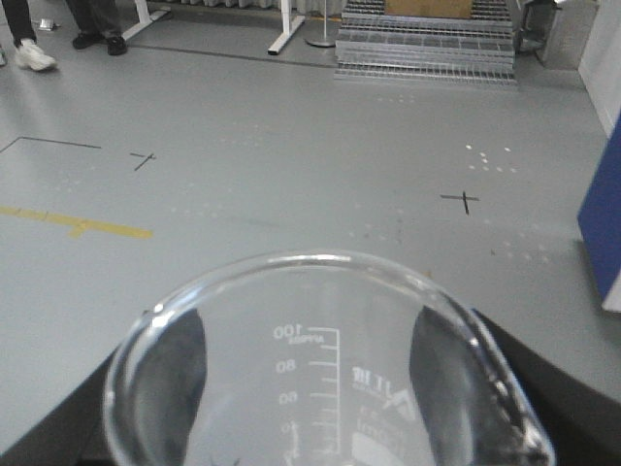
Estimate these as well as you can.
1. Could you estimate how far pixel (161, 47) is from the camera, in metres?
3.13
2. Range to pixel (239, 139), in metres?
2.20
3. How far from the camera would you say pixel (436, 253) is, in metres?
1.60
